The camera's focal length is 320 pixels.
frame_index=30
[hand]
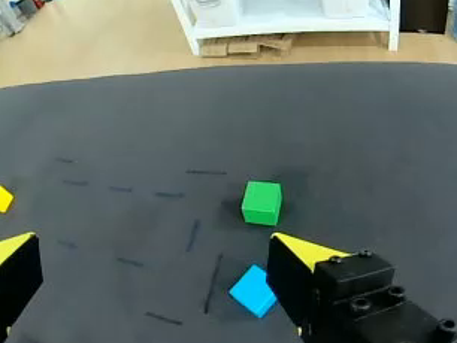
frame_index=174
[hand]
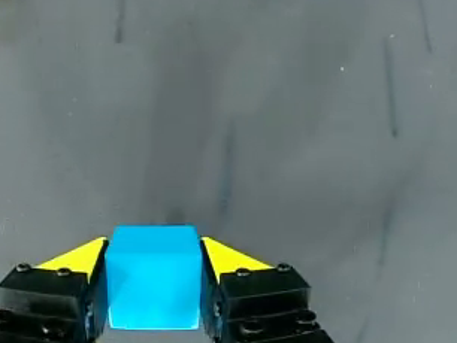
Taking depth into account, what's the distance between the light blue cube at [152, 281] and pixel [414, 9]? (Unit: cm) around 18 centimetres
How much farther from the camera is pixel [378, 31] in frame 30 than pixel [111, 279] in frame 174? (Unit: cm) 135 centimetres
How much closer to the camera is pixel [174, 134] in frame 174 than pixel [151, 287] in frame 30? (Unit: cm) 16 centimetres
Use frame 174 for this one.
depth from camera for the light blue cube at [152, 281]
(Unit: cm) around 9 centimetres
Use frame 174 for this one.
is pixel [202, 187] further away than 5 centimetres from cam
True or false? true
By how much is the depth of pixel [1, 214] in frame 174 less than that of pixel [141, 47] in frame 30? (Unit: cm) 177 centimetres
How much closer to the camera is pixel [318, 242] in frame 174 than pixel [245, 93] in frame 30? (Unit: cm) 26 centimetres
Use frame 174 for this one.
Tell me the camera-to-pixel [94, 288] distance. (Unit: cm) around 8 centimetres
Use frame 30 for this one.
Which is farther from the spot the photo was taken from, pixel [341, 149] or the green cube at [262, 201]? pixel [341, 149]
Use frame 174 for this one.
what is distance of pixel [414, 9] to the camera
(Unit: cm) around 13 centimetres
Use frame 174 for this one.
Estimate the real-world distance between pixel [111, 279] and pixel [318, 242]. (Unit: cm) around 9 centimetres
